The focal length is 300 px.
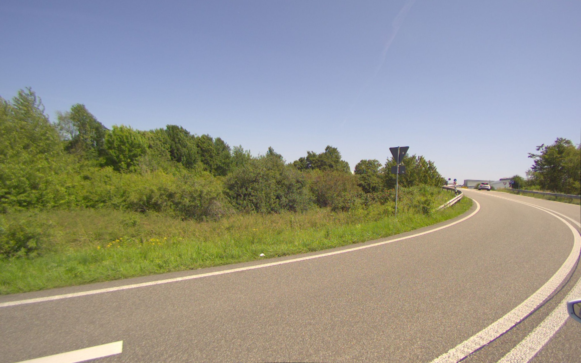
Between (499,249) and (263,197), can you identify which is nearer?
(499,249)

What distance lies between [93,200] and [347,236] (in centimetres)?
1894

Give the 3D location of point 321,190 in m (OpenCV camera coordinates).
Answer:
(2.86, 0.64, 29.49)

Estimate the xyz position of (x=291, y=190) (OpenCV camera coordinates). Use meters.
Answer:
(-0.10, 0.49, 22.24)

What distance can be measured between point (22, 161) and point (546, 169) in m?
61.4

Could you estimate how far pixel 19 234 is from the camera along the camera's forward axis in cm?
582

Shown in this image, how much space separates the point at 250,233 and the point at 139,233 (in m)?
3.27

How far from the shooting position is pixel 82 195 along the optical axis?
1996 centimetres

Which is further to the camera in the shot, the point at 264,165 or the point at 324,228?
the point at 264,165

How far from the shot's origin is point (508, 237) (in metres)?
8.79

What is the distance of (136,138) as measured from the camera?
54679 millimetres

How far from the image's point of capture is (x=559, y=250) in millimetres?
7192

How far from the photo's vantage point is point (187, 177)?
24.3m

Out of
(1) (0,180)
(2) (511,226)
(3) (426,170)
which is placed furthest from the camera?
(3) (426,170)

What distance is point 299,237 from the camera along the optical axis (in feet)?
29.5

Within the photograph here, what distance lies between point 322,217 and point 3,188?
1710cm

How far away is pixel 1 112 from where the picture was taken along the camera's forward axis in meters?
21.3

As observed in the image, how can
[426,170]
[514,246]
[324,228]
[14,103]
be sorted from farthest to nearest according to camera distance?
[426,170] > [14,103] > [324,228] > [514,246]

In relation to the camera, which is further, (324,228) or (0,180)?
(0,180)

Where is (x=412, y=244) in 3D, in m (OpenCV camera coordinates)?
(3.10, 1.51, 7.70)

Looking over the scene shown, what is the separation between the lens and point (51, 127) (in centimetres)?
2357

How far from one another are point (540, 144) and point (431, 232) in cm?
5108

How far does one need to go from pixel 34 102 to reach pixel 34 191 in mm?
12541
